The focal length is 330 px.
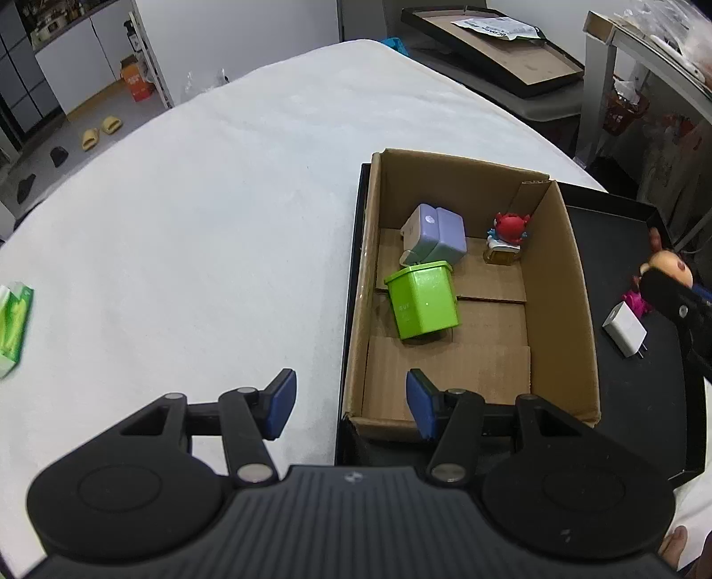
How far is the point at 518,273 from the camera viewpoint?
0.271m

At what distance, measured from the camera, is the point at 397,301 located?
23.5 centimetres

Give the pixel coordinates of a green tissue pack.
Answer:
(12, 321)

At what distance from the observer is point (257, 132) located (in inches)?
15.90

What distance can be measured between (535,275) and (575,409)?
11.8cm

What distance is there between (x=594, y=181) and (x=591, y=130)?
0.765 ft

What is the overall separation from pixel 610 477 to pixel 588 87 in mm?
572

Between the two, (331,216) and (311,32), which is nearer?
(331,216)

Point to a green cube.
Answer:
[422,304]

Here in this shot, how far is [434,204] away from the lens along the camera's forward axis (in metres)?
0.259

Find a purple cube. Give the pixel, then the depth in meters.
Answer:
(438, 233), 0.244 meters

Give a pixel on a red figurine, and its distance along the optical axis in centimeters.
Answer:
(509, 232), 24.4 centimeters

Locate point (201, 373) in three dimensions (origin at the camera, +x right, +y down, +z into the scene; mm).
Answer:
(-128, 65, 255)

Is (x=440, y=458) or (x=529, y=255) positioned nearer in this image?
(x=440, y=458)

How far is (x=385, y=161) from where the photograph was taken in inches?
9.00

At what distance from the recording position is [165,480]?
51 mm

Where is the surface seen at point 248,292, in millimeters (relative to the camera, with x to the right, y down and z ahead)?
(-94, -4, 289)

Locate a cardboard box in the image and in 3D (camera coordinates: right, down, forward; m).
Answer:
(574,285), at (0.148, -0.008, 0.184)

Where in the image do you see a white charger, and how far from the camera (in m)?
[624, 327], 0.235 m

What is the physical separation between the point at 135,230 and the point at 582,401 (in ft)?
1.536

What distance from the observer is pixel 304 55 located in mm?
524

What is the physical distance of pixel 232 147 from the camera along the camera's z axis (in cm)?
39.2

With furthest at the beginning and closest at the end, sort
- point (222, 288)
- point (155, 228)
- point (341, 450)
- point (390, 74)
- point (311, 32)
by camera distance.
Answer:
point (311, 32) > point (390, 74) > point (155, 228) > point (222, 288) > point (341, 450)
